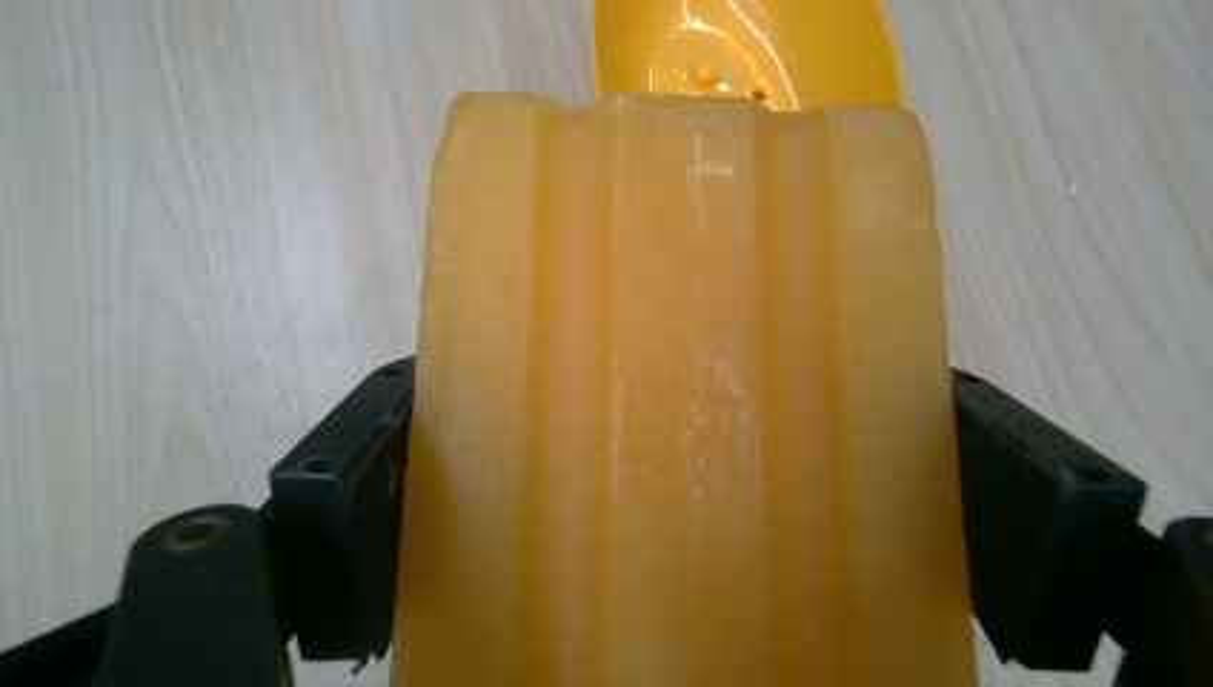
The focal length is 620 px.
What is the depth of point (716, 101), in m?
0.083
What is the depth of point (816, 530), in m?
0.075
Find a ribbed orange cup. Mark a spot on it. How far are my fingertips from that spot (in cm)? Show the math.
Where the fingertips would meet: at (654, 391), depth: about 11.2 cm
Ribbed orange cup: at (688, 416), depth: about 7.5 cm
Forward = object depth - fingertip depth = 7.5 - 11.2 = -3.7 cm
Right of the fingertips: about 0.1 cm
Down from the fingertips: about 0.0 cm
Distance = sqrt(forward^2 + right^2 + down^2) = sqrt((-3.7)^2 + 0.1^2 + 0.0^2) = 3.7 cm
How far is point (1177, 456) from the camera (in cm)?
19.9
